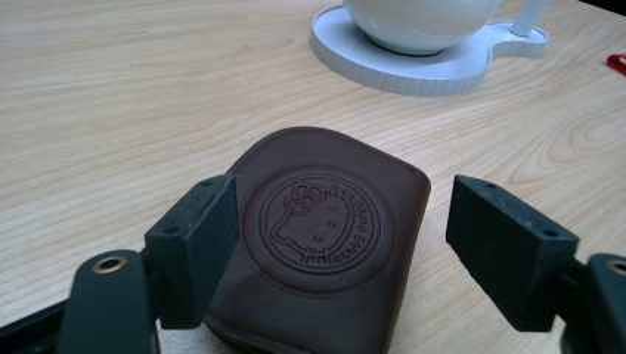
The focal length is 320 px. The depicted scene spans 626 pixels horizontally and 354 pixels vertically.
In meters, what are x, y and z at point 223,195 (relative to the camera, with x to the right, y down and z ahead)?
(-0.024, 0.005, 0.087)

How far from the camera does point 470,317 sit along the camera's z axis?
0.447 ft

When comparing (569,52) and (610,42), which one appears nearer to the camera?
(569,52)

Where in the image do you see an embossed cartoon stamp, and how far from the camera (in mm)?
[325, 221], 129 mm

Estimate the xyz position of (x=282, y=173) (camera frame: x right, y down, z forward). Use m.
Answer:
(-0.014, -0.002, 0.144)

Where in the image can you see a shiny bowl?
(420,22)

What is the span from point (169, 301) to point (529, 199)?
19.9cm

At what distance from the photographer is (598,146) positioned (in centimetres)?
23.3

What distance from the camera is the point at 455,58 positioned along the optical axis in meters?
0.281

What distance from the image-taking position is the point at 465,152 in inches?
8.42

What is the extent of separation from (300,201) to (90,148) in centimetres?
13.5

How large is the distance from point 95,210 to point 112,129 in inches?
2.51

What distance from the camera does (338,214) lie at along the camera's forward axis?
0.131 m

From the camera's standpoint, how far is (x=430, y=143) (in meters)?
0.216

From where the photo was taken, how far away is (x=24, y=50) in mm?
246

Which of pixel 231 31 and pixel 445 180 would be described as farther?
pixel 231 31

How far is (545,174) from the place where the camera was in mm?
206

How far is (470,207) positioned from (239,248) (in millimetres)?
80

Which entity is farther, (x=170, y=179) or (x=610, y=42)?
(x=610, y=42)
